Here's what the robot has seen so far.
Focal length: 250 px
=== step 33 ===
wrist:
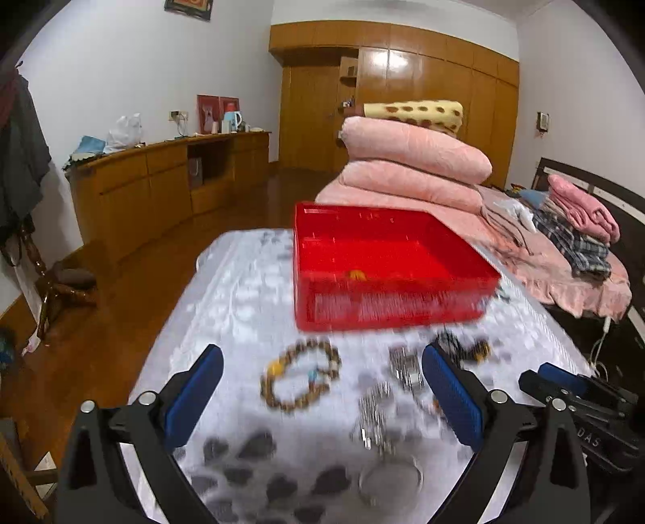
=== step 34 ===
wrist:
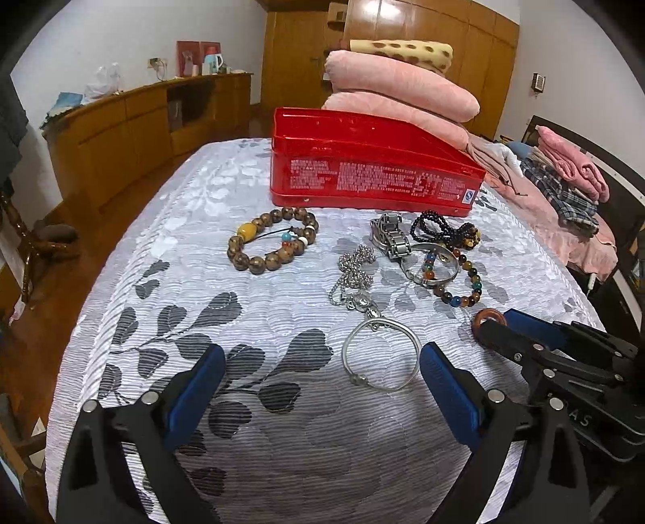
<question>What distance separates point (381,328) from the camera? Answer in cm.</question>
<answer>14.8 centimeters</answer>
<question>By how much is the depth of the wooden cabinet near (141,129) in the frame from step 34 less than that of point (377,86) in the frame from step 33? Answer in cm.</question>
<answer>145.6 centimeters</answer>
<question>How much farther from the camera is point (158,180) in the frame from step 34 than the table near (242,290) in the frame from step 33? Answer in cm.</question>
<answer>92.9 centimeters</answer>
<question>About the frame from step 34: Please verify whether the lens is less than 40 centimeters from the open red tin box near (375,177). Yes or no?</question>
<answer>Yes</answer>
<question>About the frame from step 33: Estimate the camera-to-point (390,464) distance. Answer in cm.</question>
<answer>13.8 centimeters</answer>
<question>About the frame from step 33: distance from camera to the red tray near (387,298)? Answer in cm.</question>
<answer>23.4 centimeters</answer>
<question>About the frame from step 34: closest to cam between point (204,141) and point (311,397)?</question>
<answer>Point (311,397)</answer>
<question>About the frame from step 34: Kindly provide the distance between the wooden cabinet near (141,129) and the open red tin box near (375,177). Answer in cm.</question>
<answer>165.7 centimeters</answer>
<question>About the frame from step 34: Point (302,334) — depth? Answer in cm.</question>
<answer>13.8 centimeters</answer>
